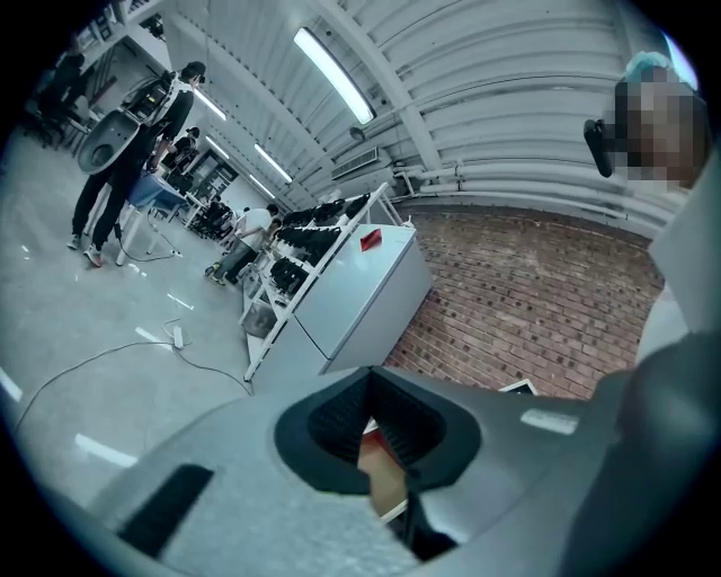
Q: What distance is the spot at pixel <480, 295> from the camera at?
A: 108.9 cm or so.
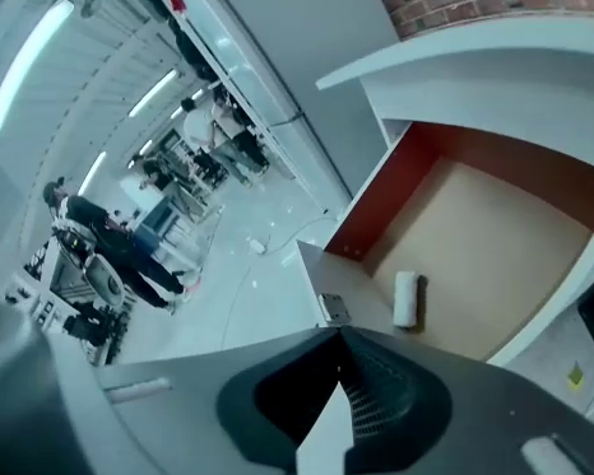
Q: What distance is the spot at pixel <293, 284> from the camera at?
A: 109.0 cm or so.
